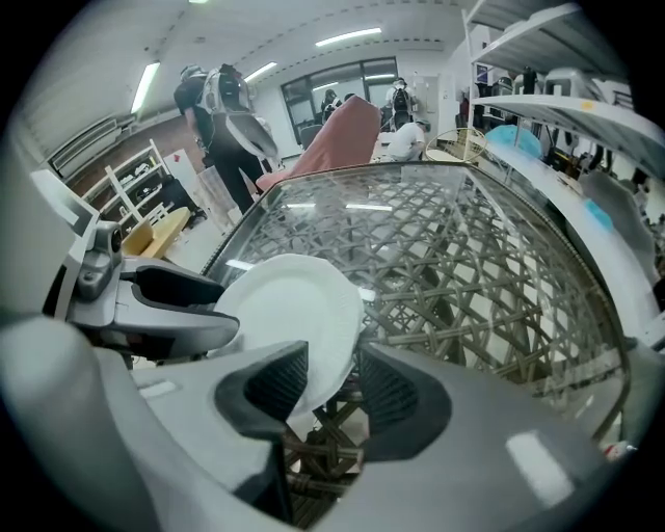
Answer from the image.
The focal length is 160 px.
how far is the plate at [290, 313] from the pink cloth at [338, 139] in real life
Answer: I get 73.0 centimeters.
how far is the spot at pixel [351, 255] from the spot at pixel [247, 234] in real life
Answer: I get 20.7 centimeters.
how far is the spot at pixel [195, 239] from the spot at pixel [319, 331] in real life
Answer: I get 300.2 centimeters.
